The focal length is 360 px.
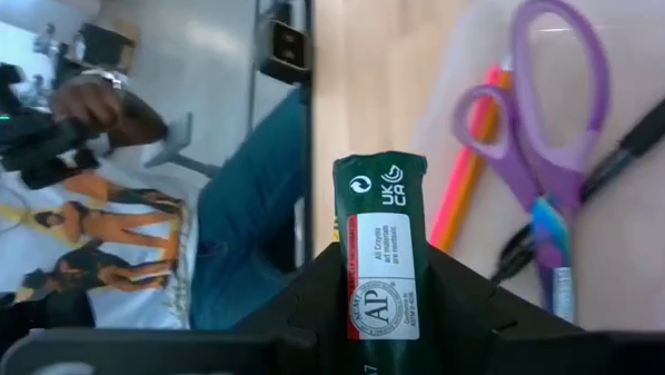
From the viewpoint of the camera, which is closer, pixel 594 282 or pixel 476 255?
pixel 594 282

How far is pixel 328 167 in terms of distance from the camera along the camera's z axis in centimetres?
31.8

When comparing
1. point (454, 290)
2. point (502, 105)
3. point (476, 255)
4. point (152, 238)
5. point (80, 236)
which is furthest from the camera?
point (152, 238)

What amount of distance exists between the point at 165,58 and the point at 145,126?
356.4 centimetres

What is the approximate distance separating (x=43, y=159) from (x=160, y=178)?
42.6 centimetres

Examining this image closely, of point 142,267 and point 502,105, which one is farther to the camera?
point 142,267

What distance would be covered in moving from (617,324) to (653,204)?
0.168 feet

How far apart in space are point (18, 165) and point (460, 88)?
1.825 ft

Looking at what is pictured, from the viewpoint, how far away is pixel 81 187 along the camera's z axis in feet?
2.46

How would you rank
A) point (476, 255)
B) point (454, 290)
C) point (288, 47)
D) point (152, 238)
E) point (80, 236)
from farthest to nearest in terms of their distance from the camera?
point (152, 238)
point (80, 236)
point (288, 47)
point (476, 255)
point (454, 290)

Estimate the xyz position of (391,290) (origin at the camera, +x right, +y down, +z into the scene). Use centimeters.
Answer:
(1.4, 2.4, 8.2)

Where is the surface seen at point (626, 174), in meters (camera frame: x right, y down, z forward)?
(0.126, -0.006, 0.150)

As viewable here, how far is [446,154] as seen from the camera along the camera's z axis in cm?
22.7

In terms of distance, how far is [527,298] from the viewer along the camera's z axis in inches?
6.89

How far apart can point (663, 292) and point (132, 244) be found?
855 mm

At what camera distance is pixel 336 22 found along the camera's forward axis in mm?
342

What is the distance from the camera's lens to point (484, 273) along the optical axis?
0.20m

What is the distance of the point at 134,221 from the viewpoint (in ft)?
2.58

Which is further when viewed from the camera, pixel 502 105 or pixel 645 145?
pixel 502 105

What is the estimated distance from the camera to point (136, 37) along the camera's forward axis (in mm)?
4978

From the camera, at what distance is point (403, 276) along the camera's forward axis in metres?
0.08

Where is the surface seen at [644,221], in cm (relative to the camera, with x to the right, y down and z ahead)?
(12.8, 1.4, 14.2)

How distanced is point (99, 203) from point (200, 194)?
21.5 cm
